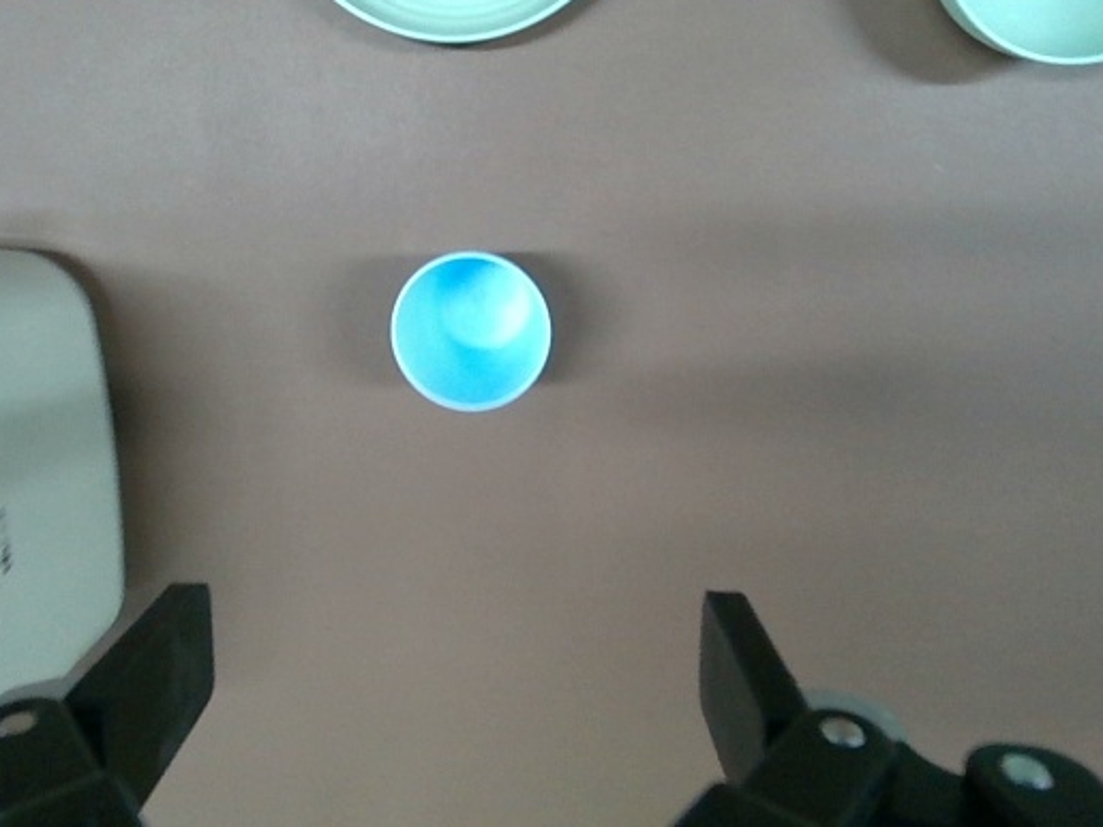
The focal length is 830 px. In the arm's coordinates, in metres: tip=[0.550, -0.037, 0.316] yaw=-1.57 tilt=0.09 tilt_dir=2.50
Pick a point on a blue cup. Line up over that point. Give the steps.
Blue cup: at (472, 322)
Spot straight below the gripper: (520, 348)
Gap right in the image: about -0.029 m
Gap up in the image: about 0.011 m
Image right, in the arm's axes = (cos(yaw), sin(yaw)) = (cos(-1.57), sin(-1.57)) = (0.001, -1.000)
Image up, in the arm's axes = (-sin(yaw), cos(yaw)) = (1.000, 0.001)
Move = gap right * image right + gap up * image up = -0.029 * (0.001, -1.000) + 0.011 * (1.000, 0.001) = (0.011, 0.029) m
Target = tip + move = (0.550, -0.037) + (0.011, 0.029) = (0.561, -0.008) m
Length of the move = sqrt(0.011^2 + 0.029^2) = 0.031 m
Lined up before the move (within 0.02 m)? 0.031 >= 0.02, so no
